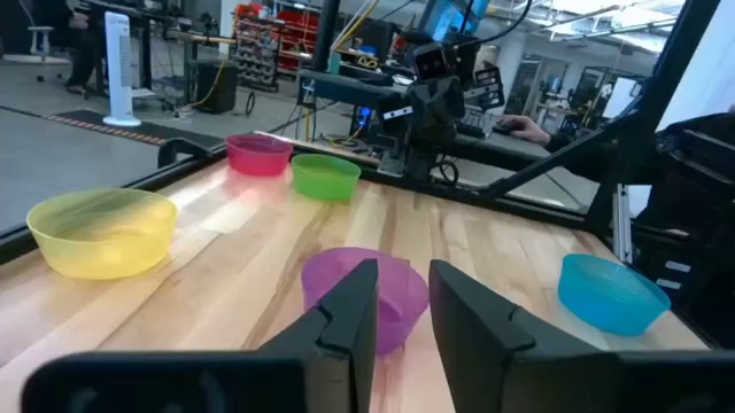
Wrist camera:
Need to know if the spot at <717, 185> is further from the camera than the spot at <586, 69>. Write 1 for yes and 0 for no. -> 0
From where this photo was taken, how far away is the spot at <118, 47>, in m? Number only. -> 3.066
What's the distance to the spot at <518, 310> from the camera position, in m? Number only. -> 0.073
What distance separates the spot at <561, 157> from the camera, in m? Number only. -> 0.723
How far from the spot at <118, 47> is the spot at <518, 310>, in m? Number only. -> 3.923
